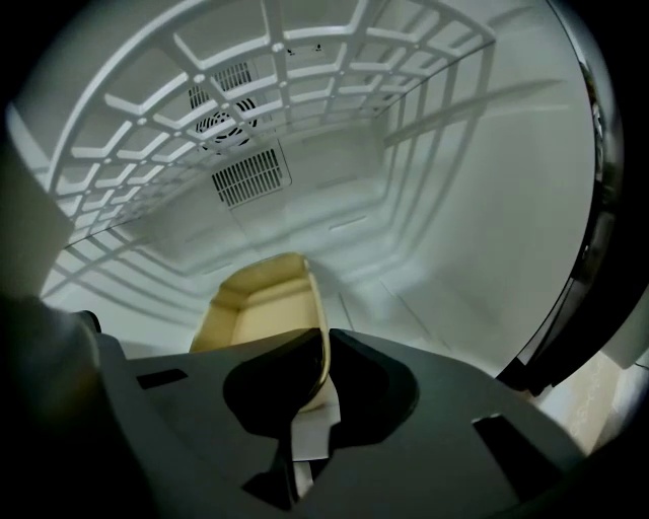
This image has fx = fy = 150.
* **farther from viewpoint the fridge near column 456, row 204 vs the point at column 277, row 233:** The point at column 277, row 233.
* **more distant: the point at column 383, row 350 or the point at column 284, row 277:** The point at column 284, row 277.
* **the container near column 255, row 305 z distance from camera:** 18.3 cm.
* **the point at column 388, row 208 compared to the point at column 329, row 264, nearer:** The point at column 388, row 208.
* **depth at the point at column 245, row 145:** 14.8 cm.
